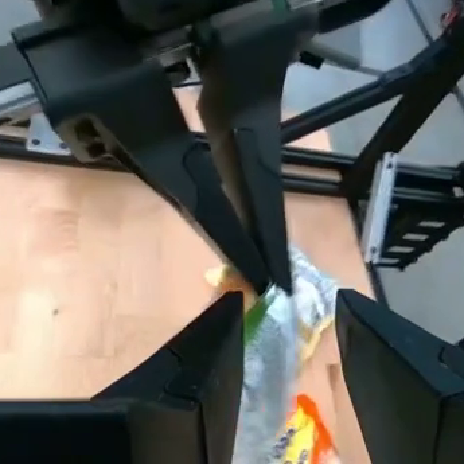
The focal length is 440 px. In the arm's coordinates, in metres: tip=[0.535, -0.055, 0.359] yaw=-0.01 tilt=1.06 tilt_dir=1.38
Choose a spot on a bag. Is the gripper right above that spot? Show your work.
Bag: pixel (276, 365)
Where the gripper would land: (260, 337)
Offset right in the picture ~ 0.006 m
Offset up in the picture ~ -0.005 m
Picture right, in the arm's axes = (cos(yaw), sin(yaw)) = (cos(-0.01), sin(-0.01)) = (1.000, -0.010)
Picture up, in the arm's axes = (-sin(yaw), cos(yaw)) = (0.010, 1.000)
Move = offset right * picture right + offset up * picture up = 0.006 * (1.000, -0.010) + (-0.005) * (0.010, 1.000) = (0.006, -0.005) m
New position = tip + move = (0.535, -0.055) + (0.006, -0.005) = (0.541, -0.060) m
Distance to move = sqrt(0.006**2 + (-0.005)**2) = 0.008 m
Lined up (within 0.02 m)? 0.008 < 0.02, so yes
